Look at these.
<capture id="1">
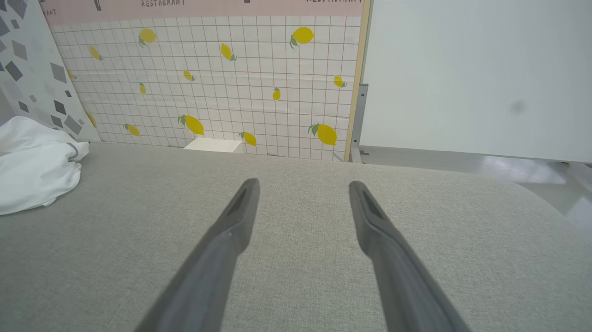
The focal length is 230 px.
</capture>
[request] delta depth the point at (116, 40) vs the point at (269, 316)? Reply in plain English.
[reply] Measured from the camera, the point at (116, 40) sits behind the point at (269, 316) by 64.0 centimeters.
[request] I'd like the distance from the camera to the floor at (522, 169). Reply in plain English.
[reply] The depth of the floor at (522, 169) is 98.3 centimeters.
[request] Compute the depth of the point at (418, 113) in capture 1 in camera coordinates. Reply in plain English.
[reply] From the lens, the point at (418, 113) in capture 1 is about 94.5 centimeters away.
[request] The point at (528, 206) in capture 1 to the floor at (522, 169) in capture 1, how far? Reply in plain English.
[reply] A string stretched from the point at (528, 206) in capture 1 to the floor at (522, 169) in capture 1 would measure 91.7 centimeters.
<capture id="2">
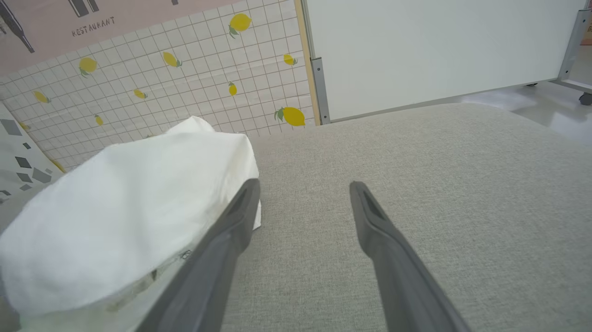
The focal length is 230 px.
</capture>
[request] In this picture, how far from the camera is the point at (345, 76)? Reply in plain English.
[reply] The distance from the camera to the point at (345, 76) comes out to 95.8 centimeters.
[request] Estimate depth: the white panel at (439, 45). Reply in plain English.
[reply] Looking through the camera, the white panel at (439, 45) is about 89.0 centimeters away.
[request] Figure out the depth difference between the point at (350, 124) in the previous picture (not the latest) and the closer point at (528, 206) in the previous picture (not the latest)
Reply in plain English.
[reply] The point at (350, 124) in the previous picture (not the latest) sits deeper in the scene than the point at (528, 206) in the previous picture (not the latest), by 51.0 centimeters.
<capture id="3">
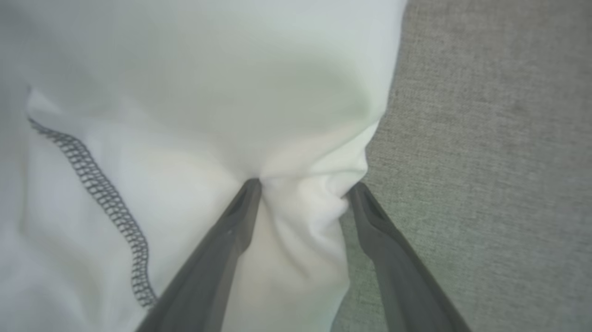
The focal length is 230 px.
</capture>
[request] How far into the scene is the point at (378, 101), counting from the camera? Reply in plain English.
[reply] The estimated depth of the point at (378, 101) from the camera is 10.0 centimeters.
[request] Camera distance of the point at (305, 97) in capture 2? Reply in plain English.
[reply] Looking through the camera, the point at (305, 97) in capture 2 is about 84.1 centimeters away.
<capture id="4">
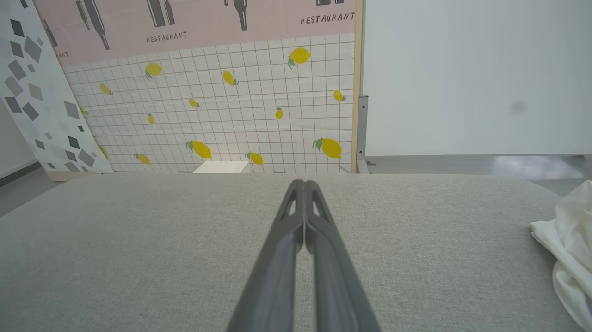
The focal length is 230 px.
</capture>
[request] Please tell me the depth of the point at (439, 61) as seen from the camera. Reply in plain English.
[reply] The point at (439, 61) appears at a camera distance of 83.7 centimeters.
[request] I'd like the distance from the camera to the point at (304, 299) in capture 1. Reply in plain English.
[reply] The distance from the camera to the point at (304, 299) in capture 1 is 21.4 centimeters.
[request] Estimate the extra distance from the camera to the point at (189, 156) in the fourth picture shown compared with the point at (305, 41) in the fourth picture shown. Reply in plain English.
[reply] The offset in depth of the point at (189, 156) in the fourth picture shown relative to the point at (305, 41) in the fourth picture shown is 30.0 centimeters.
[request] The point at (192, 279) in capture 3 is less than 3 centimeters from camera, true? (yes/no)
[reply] No
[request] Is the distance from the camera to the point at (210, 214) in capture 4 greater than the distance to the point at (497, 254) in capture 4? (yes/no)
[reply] Yes
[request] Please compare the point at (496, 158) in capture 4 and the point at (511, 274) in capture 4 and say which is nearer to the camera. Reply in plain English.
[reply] Weighing the point at (496, 158) in capture 4 against the point at (511, 274) in capture 4 for camera distance, the nearer is the point at (511, 274) in capture 4.
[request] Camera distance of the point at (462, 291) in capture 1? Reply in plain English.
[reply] Seen from the camera, the point at (462, 291) in capture 1 lies at a depth of 22.0 centimeters.
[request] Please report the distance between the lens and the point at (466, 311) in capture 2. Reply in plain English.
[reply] The camera sees the point at (466, 311) in capture 2 at a depth of 14.3 centimeters.
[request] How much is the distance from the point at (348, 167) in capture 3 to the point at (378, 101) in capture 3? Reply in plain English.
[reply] The real-world distance between the point at (348, 167) in capture 3 and the point at (378, 101) in capture 3 is approximately 3.2 centimeters.
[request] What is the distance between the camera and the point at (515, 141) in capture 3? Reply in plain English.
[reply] The point at (515, 141) in capture 3 has a depth from the camera of 9.3 centimeters.
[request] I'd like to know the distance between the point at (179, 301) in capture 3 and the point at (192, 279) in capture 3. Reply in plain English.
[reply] A string stretched from the point at (179, 301) in capture 3 to the point at (192, 279) in capture 3 would measure 0.6 centimeters.
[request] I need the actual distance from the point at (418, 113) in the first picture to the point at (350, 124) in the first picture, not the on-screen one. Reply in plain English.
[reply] The actual distance between the point at (418, 113) in the first picture and the point at (350, 124) in the first picture is close to 32.6 centimeters.
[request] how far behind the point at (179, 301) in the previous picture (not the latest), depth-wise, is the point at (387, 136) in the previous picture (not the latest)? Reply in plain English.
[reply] With the point at (179, 301) in the previous picture (not the latest) set to zero depth, the point at (387, 136) in the previous picture (not the latest) sits at 4.7 centimeters.
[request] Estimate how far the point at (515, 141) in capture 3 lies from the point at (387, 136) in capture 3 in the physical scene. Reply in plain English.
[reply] Measured in 3D, the distance from the point at (387, 136) in capture 3 to the point at (515, 141) in capture 3 is 5.3 centimeters.
